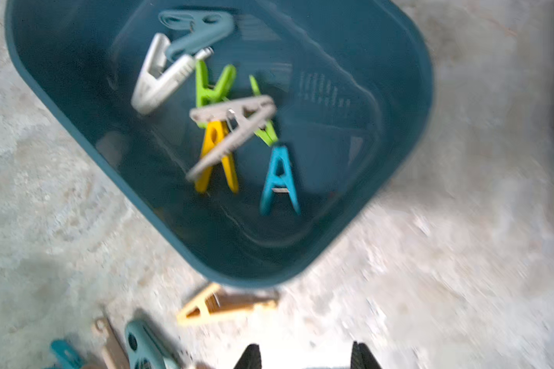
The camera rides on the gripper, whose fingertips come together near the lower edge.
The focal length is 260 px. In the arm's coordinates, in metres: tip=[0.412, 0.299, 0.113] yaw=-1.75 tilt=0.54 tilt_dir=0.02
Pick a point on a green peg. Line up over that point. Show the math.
Green peg: at (267, 134)
Spot straight below the gripper: (315, 292)
Gap right in the image ≈ -0.035 m
Gap up in the image ≈ 0.110 m
Image right, in the arm's axes = (cos(yaw), sin(yaw)) = (cos(-1.75), sin(-1.75)) = (-0.178, -0.984)
Image up, in the arm's axes = (-sin(yaw), cos(yaw)) = (0.984, -0.178)
Move = gap right · image right + gap up · image up = -0.035 · (-0.178, -0.984) + 0.110 · (0.984, -0.178) = (0.114, 0.015) m
New position = tip + move = (0.412, 0.299) + (0.114, 0.015) = (0.526, 0.314) m
Length of the move = √(0.114² + 0.015²) = 0.115 m
Already lined up (within 0.02 m)? 0.115 ≥ 0.02, so no
